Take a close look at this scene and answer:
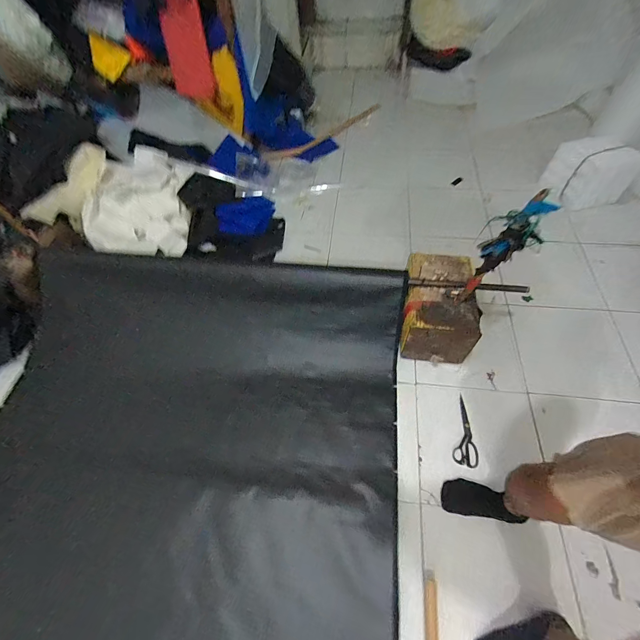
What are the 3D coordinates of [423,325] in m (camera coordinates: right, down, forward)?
(0.350, 0.020, 1.098)

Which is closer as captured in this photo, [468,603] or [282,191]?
[468,603]

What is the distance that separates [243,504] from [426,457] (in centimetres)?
61.6

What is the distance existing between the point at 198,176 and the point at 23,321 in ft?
3.49

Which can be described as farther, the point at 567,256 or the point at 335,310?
the point at 567,256

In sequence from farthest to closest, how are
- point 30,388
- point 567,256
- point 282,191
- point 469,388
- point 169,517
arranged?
point 282,191
point 567,256
point 30,388
point 469,388
point 169,517

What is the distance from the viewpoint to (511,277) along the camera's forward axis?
146.7cm

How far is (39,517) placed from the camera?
4.020 feet

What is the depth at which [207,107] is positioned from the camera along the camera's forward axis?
1.75 meters

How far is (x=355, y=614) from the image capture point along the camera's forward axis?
0.90 metres

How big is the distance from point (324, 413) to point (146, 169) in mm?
1570

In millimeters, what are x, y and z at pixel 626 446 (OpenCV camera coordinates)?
(465, 192, 494)

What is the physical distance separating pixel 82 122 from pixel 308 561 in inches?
92.40

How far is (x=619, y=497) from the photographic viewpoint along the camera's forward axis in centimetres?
45.7

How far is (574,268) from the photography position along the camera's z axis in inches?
59.20

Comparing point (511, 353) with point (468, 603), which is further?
point (511, 353)

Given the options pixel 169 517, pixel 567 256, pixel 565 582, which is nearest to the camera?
pixel 565 582

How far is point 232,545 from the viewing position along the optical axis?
0.99 metres

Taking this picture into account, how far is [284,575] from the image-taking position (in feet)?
3.12

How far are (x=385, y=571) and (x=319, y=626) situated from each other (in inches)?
8.94

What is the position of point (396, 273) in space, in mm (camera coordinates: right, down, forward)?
(279, -169, 1192)

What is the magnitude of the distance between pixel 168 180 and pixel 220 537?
5.154 feet

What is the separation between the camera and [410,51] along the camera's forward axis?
7.398ft
